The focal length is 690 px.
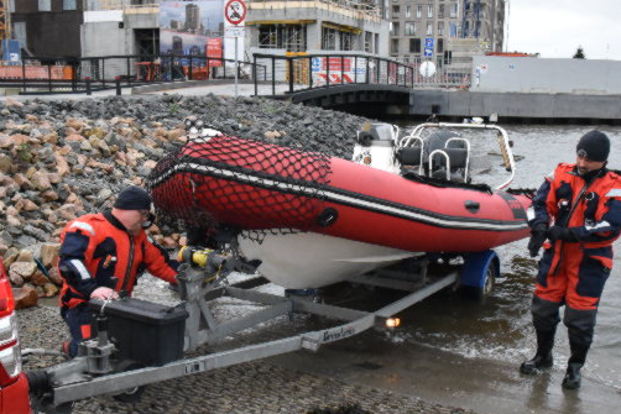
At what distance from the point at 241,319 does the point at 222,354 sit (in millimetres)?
718

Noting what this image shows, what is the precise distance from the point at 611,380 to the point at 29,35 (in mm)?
47493

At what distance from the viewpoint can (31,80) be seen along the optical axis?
2028 centimetres

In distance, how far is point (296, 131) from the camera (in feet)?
43.2

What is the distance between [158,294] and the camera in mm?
5929

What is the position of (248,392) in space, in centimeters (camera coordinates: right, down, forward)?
(-35, 105, 389)

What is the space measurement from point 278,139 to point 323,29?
97.6 ft

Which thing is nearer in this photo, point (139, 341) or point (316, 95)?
point (139, 341)

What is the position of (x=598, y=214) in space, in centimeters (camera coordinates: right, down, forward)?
(165, 4, 388)

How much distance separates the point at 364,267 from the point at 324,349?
0.64 metres

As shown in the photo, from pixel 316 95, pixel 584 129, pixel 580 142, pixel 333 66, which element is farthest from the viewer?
pixel 584 129

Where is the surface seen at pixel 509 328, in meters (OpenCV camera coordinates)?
(1.58, 0.97, 5.41)

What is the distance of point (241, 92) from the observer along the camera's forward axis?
19.7 m

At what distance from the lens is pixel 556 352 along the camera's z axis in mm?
4912

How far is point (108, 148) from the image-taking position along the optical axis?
8.68 metres

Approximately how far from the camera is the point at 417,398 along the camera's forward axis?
3.90 m

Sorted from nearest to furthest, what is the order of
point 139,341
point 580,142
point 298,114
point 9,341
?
point 9,341 → point 139,341 → point 580,142 → point 298,114

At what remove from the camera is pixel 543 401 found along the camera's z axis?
156 inches

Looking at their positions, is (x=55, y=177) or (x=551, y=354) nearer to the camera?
(x=551, y=354)

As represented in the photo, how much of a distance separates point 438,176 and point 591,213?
2.28 m

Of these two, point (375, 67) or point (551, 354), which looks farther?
point (375, 67)

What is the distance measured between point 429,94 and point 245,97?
51.7 feet

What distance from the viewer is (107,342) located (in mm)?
3079
